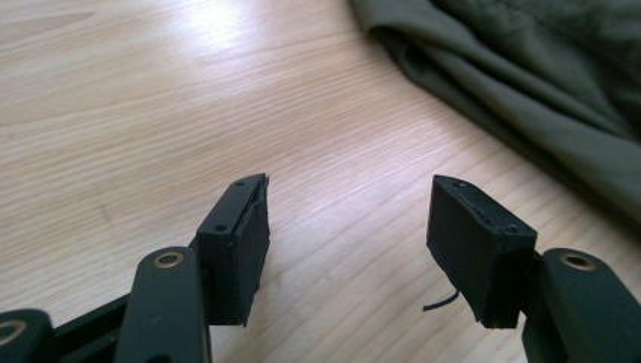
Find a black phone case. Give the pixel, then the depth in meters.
I can't find the black phone case in this picture.
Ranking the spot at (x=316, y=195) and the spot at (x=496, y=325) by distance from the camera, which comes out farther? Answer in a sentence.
The spot at (x=316, y=195), it's more distant.
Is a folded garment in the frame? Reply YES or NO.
YES
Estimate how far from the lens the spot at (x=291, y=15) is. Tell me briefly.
Roughly 0.179 meters from the viewpoint.
